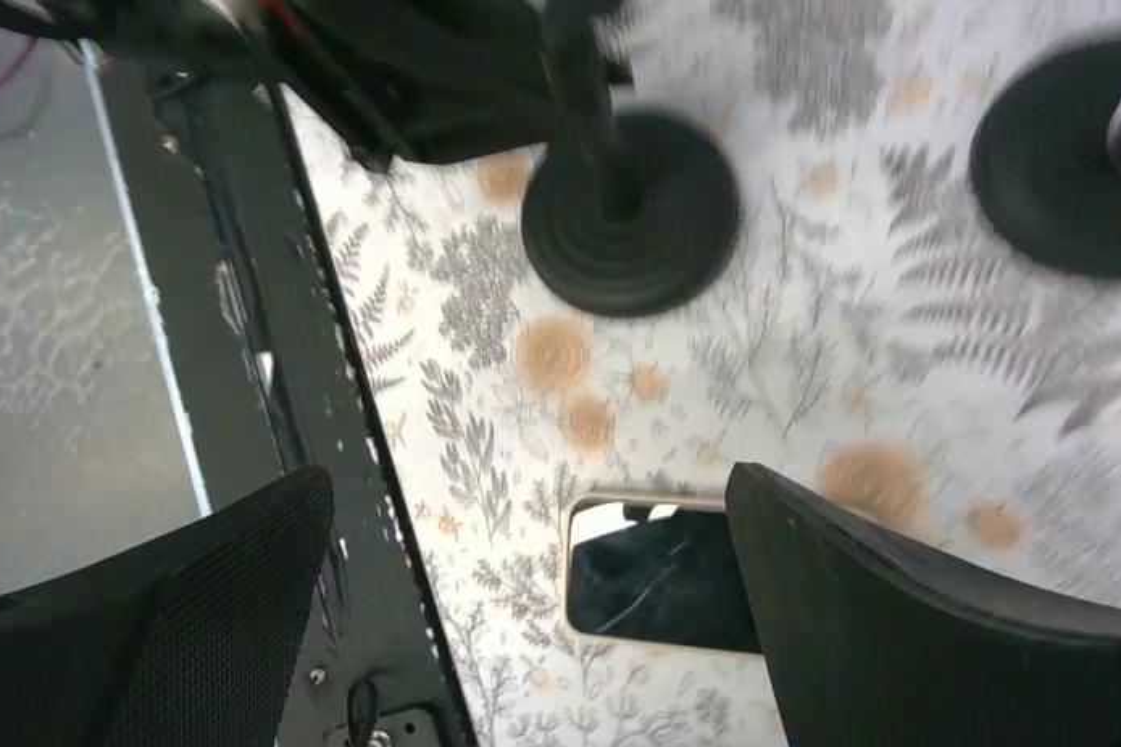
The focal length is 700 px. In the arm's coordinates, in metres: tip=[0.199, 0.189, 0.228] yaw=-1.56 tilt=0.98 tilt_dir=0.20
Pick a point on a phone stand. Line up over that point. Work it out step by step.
Phone stand: at (1078, 218)
Where the gripper would land: (656, 460)
Gap right in the image ~ 0.187 m
Gap up in the image ~ 0.105 m
Image right, in the arm's axes = (cos(yaw), sin(yaw)) = (cos(-1.56), sin(-1.56)) = (0.011, -1.000)
Image up, in the arm's axes = (-sin(yaw), cos(yaw)) = (1.000, 0.011)
Move = gap right * image right + gap up * image up = 0.187 * (0.011, -1.000) + 0.105 * (1.000, 0.011) = (0.107, -0.186) m
New position = tip + move = (0.199, 0.189) + (0.107, -0.186) = (0.306, 0.003) m
Length of the move = sqrt(0.107**2 + (-0.186)**2) = 0.215 m
Lined up already (within 0.02 m)? 0.215 >= 0.02, so no
